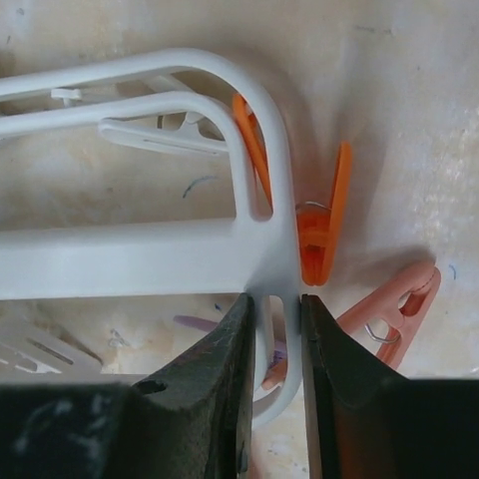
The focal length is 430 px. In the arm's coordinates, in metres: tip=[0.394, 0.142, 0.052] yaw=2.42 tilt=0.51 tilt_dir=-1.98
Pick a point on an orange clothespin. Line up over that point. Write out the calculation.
Orange clothespin: at (319, 219)
Where the gripper would land: (283, 301)
Gap right in the image ≈ 0.008 m
Gap up in the image ≈ 0.022 m
Image right, in the arm's axes = (cos(yaw), sin(yaw)) = (cos(2.42), sin(2.42)) = (-0.751, 0.661)
Image up, in the arm's axes = (-sin(yaw), cos(yaw)) = (-0.661, -0.751)
Move = gap right · image right + gap up · image up = 0.008 · (-0.751, 0.661) + 0.022 · (-0.661, -0.751) = (-0.021, -0.011) m
Target = tip + move = (0.394, 0.142) + (-0.021, -0.011) = (0.373, 0.131) m
Length of the move = √((-0.021)² + (-0.011)²) = 0.024 m
Lined up before the move (within 0.02 m)? 0.024 ≥ 0.02, so no
